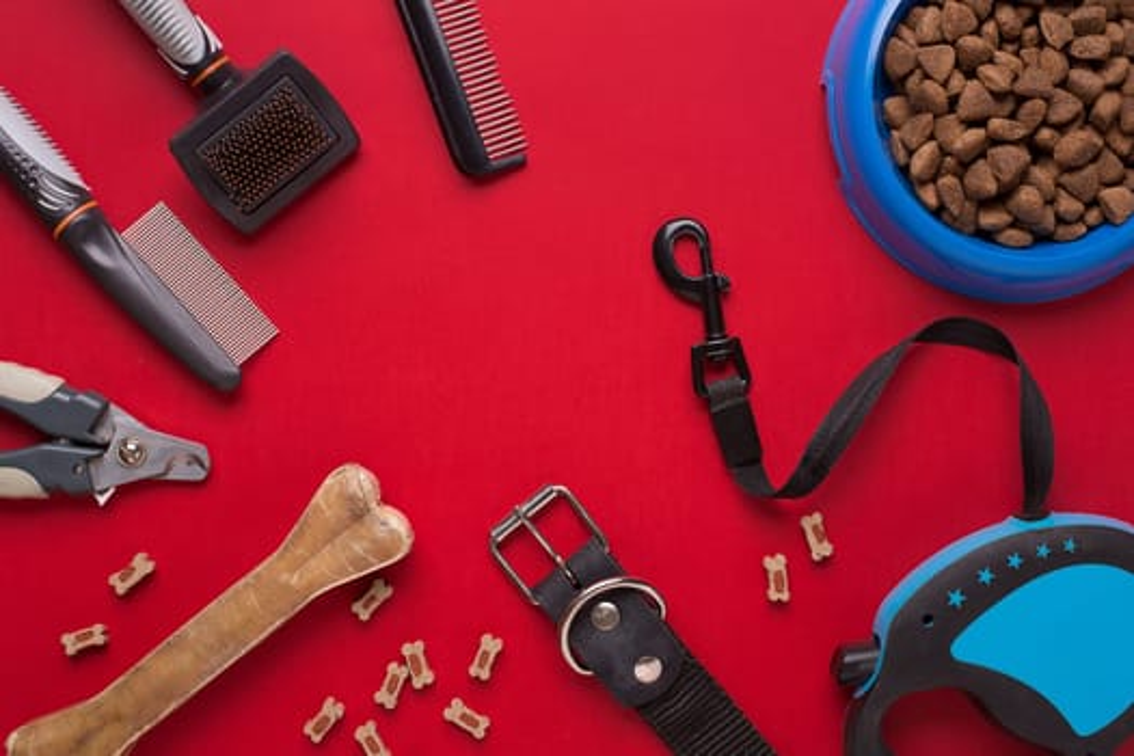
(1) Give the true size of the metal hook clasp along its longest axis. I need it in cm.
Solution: 7.9 centimeters
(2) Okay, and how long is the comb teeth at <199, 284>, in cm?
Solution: 7.7 centimeters
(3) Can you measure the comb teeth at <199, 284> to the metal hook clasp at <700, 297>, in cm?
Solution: 21.8 centimeters
